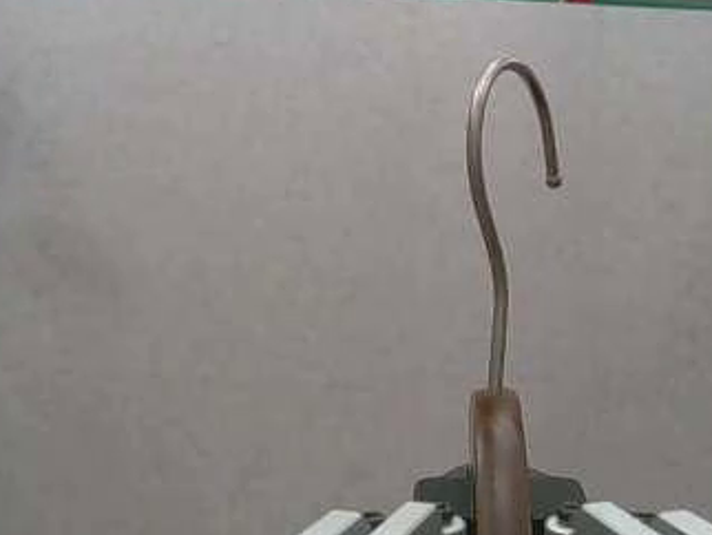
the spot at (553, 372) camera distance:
1.50 metres
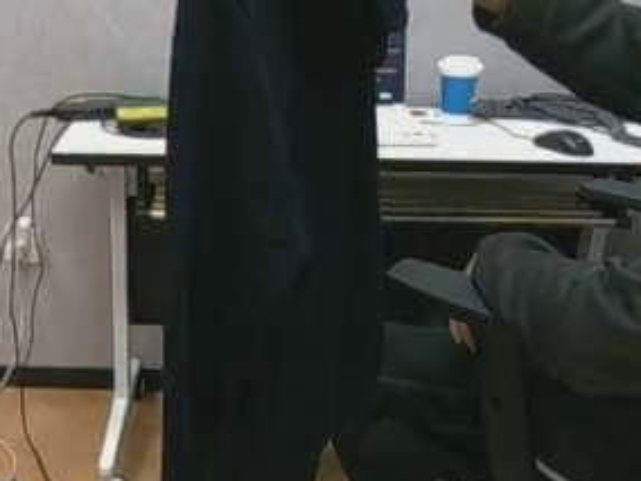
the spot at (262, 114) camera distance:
0.67 metres
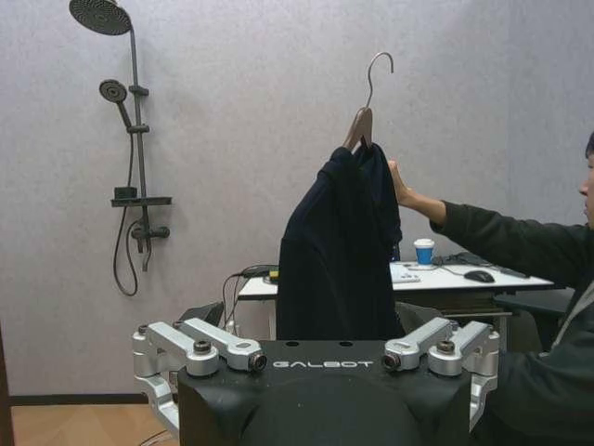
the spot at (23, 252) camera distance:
1.96 metres
